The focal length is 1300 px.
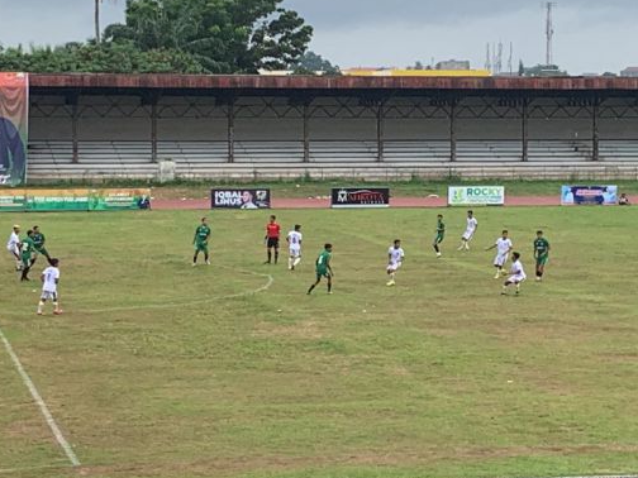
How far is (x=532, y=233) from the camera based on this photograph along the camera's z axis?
51.9 metres

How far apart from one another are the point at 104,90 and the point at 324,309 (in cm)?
4963

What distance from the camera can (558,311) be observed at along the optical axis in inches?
1263

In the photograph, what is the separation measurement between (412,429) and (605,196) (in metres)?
51.5

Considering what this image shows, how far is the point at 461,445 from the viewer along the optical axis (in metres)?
19.0

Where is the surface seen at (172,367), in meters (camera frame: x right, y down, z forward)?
(-2.81, 2.47, 24.94)

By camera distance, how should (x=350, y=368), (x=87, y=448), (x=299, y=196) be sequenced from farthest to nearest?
(x=299, y=196), (x=350, y=368), (x=87, y=448)

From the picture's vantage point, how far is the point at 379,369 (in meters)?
24.7

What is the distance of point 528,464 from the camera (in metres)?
17.9

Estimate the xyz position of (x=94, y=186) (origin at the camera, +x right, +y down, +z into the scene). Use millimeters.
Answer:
(-12708, -2972, 73297)

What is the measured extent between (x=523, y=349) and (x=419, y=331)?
2.88 meters

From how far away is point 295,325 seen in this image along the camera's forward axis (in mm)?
29664

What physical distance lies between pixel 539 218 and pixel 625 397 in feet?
125

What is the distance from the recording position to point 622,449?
18748 millimetres

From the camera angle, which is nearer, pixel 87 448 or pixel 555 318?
pixel 87 448

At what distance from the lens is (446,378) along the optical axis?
940 inches

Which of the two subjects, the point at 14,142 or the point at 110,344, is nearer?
the point at 110,344

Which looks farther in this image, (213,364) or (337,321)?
(337,321)

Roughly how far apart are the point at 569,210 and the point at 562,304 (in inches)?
1250

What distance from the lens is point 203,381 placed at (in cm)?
2364

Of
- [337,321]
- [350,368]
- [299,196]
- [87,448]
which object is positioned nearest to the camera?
[87,448]

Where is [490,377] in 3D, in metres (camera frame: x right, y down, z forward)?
(3.18, 2.57, 24.03)

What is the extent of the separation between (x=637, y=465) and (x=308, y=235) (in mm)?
33417
